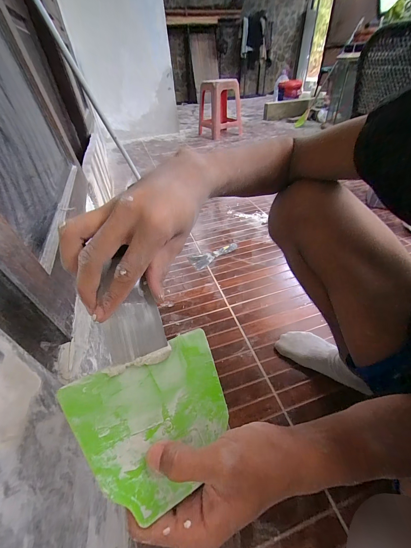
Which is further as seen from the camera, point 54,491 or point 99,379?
point 54,491

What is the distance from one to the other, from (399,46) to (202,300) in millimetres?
2590

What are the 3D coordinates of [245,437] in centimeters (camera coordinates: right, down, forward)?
(2.9, 11.7, 16.7)

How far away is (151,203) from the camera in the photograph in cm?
17.6

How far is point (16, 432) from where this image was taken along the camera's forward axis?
0.707 feet

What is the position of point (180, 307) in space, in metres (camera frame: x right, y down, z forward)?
(-0.080, 0.108, 0.758)

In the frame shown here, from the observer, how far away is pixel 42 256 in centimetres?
35.3

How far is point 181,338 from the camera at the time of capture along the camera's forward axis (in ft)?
0.717

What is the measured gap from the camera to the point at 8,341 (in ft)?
0.785

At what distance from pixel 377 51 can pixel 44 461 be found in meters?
3.000

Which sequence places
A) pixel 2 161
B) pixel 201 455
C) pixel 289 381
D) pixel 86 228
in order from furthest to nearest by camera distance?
pixel 289 381 > pixel 2 161 > pixel 86 228 > pixel 201 455

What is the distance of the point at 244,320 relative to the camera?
702 mm

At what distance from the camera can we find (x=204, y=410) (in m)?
0.191

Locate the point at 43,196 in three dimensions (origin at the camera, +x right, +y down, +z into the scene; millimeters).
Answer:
(-306, -146, 437)

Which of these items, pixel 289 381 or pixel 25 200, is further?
pixel 289 381

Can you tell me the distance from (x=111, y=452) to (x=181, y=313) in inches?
22.62

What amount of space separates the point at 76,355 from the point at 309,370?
0.521 metres

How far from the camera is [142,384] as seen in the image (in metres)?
0.190

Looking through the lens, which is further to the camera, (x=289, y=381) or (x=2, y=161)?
(x=289, y=381)

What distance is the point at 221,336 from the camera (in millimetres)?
663

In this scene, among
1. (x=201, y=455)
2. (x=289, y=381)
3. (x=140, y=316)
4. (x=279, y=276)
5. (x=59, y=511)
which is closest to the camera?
(x=201, y=455)

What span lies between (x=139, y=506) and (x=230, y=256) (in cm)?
83.8

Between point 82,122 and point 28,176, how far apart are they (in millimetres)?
1505
